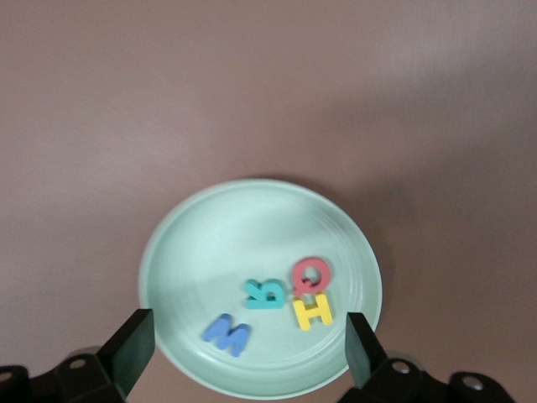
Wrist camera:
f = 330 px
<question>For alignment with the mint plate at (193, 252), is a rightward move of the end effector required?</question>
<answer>no</answer>
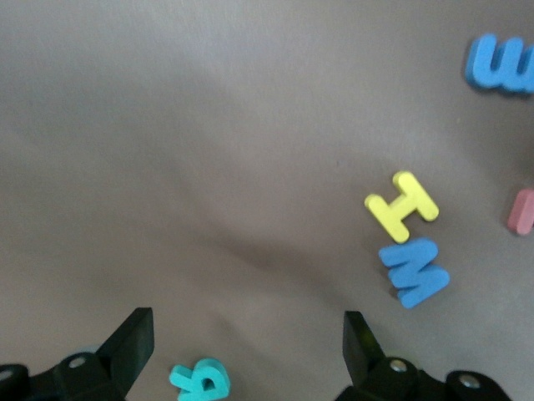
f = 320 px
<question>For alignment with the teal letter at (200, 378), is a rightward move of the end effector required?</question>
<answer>no</answer>
